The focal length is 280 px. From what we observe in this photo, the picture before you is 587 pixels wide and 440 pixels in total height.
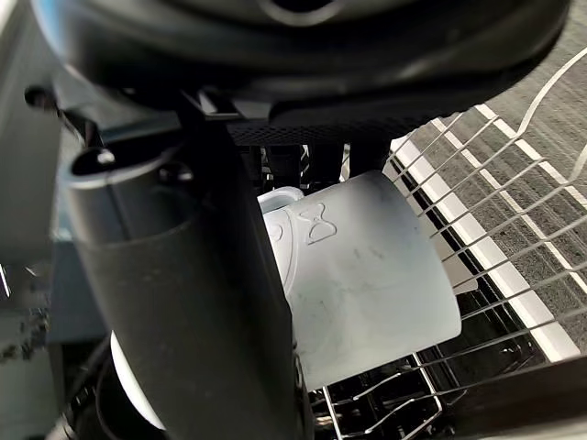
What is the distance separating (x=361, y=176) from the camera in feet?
0.364

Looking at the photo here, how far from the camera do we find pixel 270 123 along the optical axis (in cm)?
6.6

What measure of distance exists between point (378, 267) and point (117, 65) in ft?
0.280

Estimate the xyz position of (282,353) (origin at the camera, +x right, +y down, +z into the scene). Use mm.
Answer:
(-4, 32, 69)

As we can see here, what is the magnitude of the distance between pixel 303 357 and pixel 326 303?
1.8 centimetres

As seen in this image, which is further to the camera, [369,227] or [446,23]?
[369,227]

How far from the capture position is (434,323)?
3.55 inches

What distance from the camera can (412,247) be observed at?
0.095 meters

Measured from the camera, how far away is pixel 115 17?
4.1cm

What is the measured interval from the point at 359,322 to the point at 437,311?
0.025 m

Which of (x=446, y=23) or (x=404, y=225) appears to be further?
(x=404, y=225)

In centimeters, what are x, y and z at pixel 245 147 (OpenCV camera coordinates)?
(-2.0, -3.0, 10.9)

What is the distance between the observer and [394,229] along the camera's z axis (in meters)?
0.097

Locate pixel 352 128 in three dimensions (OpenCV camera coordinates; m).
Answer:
(0.017, -0.028, 0.083)

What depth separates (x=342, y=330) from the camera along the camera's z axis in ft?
0.296

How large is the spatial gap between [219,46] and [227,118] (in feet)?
0.055

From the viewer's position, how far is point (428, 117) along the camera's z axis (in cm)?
7.0

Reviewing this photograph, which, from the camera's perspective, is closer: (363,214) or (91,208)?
(91,208)

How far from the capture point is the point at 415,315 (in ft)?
0.296

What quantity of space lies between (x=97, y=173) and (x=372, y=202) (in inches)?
3.28

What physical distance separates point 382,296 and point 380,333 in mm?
12
